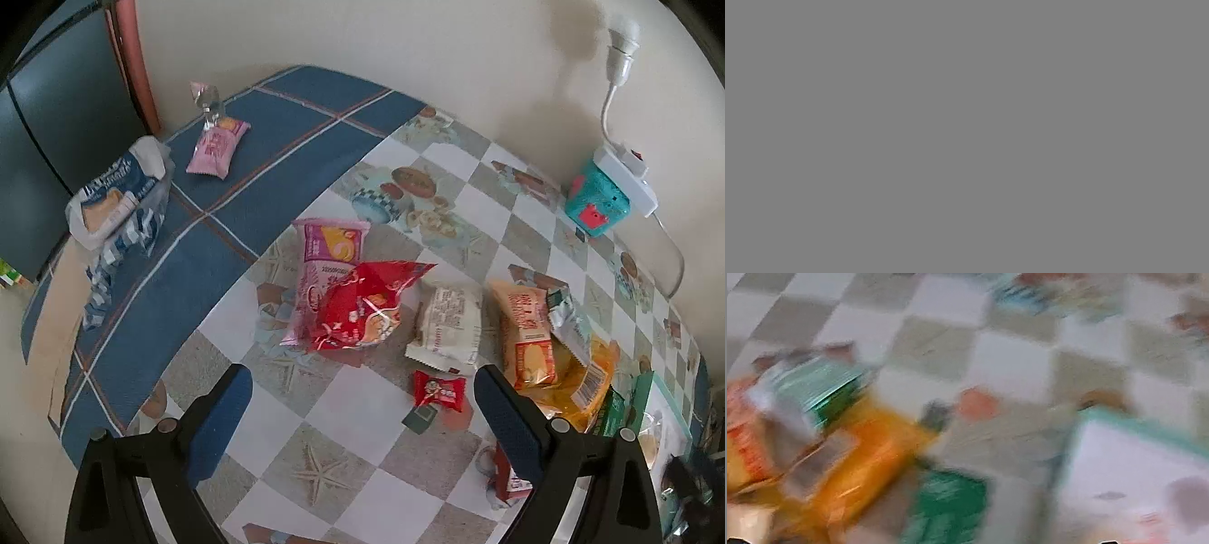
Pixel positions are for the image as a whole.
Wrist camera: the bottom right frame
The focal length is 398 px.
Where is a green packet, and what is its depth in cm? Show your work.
Location: (940, 532)
Edges: (907, 518), (976, 540)
Size in pixels = sqrt((976 - 907)^2 + (540 - 518)^2) = 72 px
Actual size: about 4.2 cm
Depth = focal length * actual size / size in pixels = 398 * 4.2 / 72 = 23.2 cm
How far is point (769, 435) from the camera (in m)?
0.277
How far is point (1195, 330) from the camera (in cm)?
31.8
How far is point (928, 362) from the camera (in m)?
0.311
